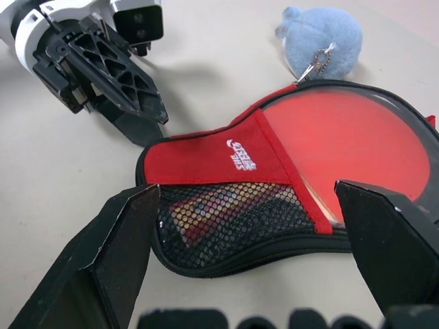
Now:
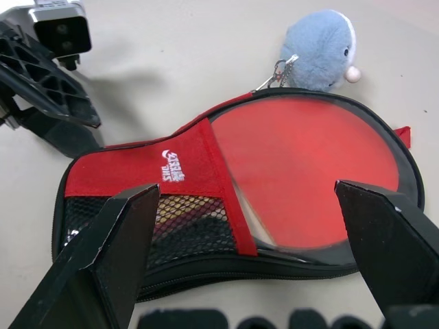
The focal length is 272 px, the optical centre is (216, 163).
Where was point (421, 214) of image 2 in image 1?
on the gripper
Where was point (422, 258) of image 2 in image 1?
on the gripper
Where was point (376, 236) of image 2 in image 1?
on the gripper
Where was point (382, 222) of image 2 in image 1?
on the gripper
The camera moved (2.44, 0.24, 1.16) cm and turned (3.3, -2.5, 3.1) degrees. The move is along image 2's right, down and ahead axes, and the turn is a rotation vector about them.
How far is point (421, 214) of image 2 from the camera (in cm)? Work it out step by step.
In image 1: it moves with the camera, so can't triangulate
Depth: about 6.7 cm
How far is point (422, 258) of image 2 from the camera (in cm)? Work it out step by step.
In image 1: it moves with the camera, so can't triangulate
Depth: about 6.1 cm
